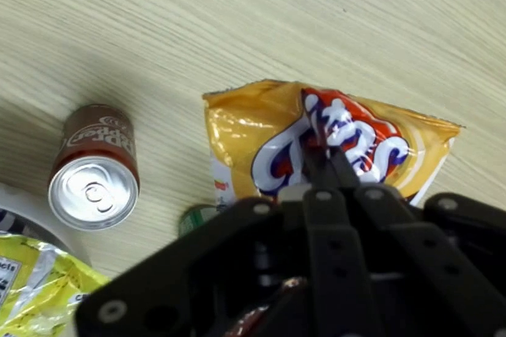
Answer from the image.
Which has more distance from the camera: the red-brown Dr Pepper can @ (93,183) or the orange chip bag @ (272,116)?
red-brown Dr Pepper can
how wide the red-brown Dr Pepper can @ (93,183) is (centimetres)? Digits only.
5
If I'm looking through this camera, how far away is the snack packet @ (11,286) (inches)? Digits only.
12
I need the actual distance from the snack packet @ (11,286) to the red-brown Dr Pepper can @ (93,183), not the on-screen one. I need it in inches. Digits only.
3
